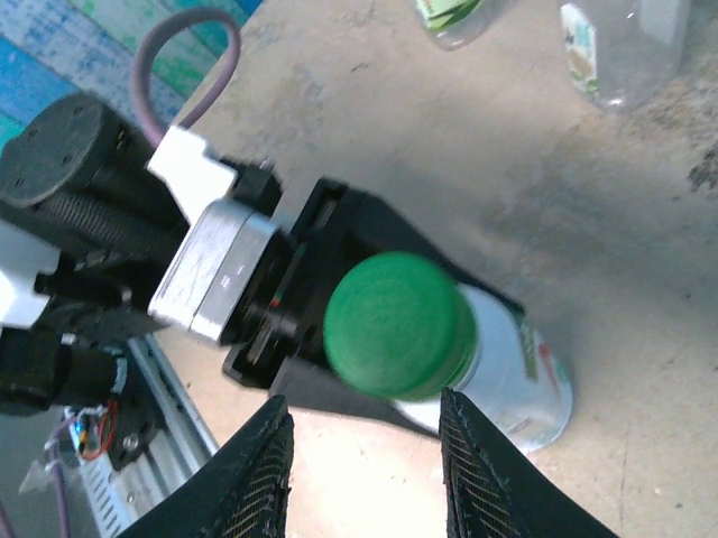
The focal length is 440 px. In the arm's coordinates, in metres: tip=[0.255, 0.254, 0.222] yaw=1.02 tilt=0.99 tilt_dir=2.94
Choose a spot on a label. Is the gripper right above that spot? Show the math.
Label: pixel (579, 33)
Where the gripper would land: (528, 444)
Offset right in the picture: about 0.078 m
Offset up in the picture: about 0.233 m
Picture right, in the arm's axes = (cos(yaw), sin(yaw)) = (cos(1.02), sin(1.02)) = (0.523, 0.852)
Picture up, in the arm's axes = (-sin(yaw), cos(yaw)) = (-0.852, 0.523)
Move = offset right * picture right + offset up * picture up = 0.078 * (0.523, 0.852) + 0.233 * (-0.852, 0.523) = (-0.158, 0.188) m
Goal = tip + move = (0.255, 0.254) + (-0.158, 0.188) = (0.097, 0.442) m
Length of the move = sqrt((-0.158)^2 + 0.188^2) = 0.246 m
Lined up (within 0.02 m)? 0.246 >= 0.02, so no
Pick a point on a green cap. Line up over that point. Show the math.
Green cap: pixel (399, 325)
Where the gripper would land: (528, 444)
Offset right in the picture: about 0.004 m
Offset up in the picture: about 0.024 m
Picture right, in the arm's axes = (cos(yaw), sin(yaw)) = (cos(1.02), sin(1.02)) = (0.523, 0.852)
Picture up, in the arm's axes = (-sin(yaw), cos(yaw)) = (-0.852, 0.523)
Move = offset right * picture right + offset up * picture up = 0.004 * (0.523, 0.852) + 0.024 * (-0.852, 0.523) = (-0.018, 0.016) m
Goal = tip + move = (0.255, 0.254) + (-0.018, 0.016) = (0.237, 0.270) m
Length of the move = sqrt((-0.018)^2 + 0.016^2) = 0.024 m
Lined up before the move (within 0.02 m)? 0.024 >= 0.02, so no
